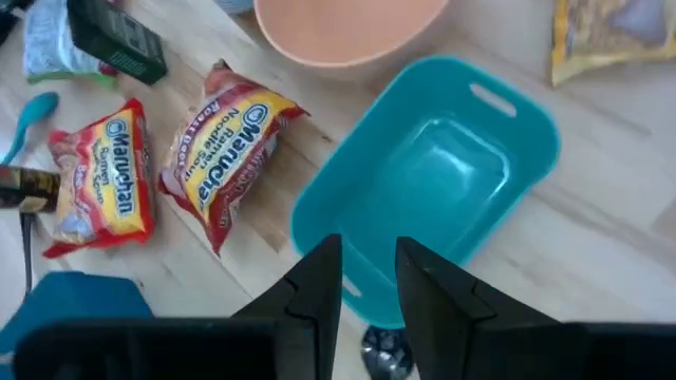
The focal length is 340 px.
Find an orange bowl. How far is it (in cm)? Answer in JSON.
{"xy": [351, 38], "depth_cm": 28.8}
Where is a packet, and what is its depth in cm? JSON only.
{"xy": [224, 144], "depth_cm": 26.1}
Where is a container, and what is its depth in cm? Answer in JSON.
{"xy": [449, 149], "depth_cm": 25.3}
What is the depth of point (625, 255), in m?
0.210
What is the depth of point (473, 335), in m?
0.057
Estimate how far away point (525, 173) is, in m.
0.218
